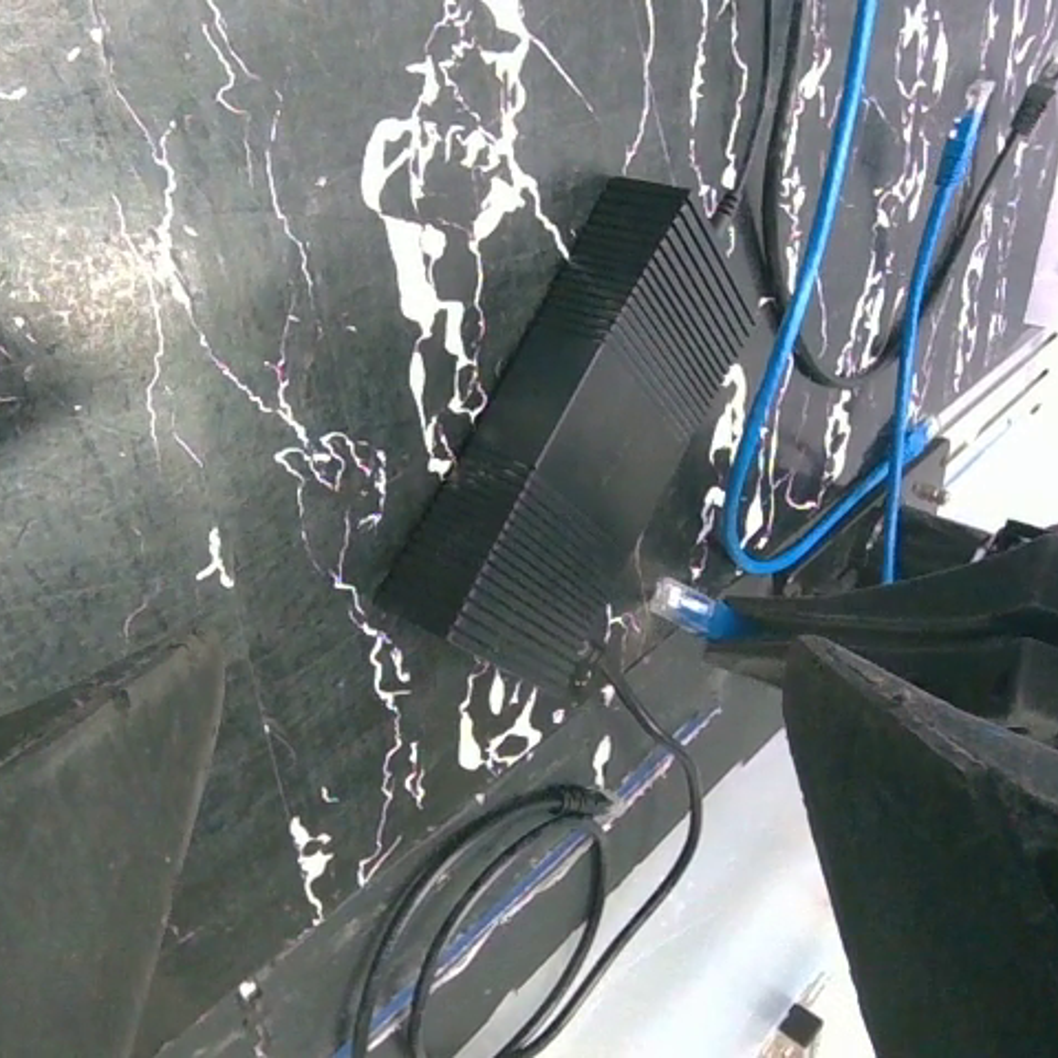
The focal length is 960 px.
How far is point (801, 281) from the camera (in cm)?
32.9
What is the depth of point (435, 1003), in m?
0.351
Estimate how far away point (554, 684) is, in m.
0.294
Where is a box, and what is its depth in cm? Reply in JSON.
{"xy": [589, 422], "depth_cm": 26.3}
